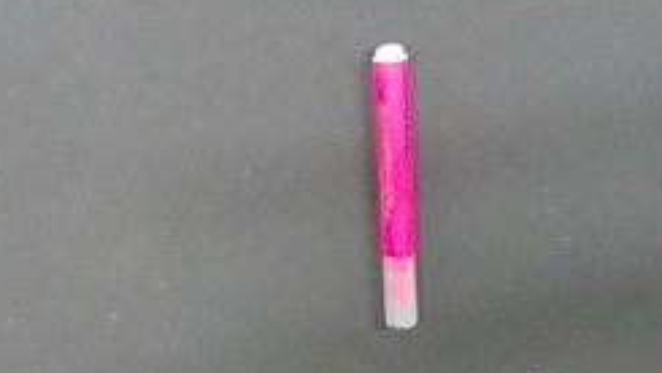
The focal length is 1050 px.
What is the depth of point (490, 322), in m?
0.52
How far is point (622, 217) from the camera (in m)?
0.51
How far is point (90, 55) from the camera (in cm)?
46.3
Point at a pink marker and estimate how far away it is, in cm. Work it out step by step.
Position in the image: (395, 104)
Edges: (391, 44), (403, 327)
Span in the image = √((403 - 391)² + (327 - 44)²) = 283 px
Actual span ≈ 13.4 cm
Distance from the camera = focal length · actual span / span in the image = 1050 · 13.4 / 283 = 49.7 cm
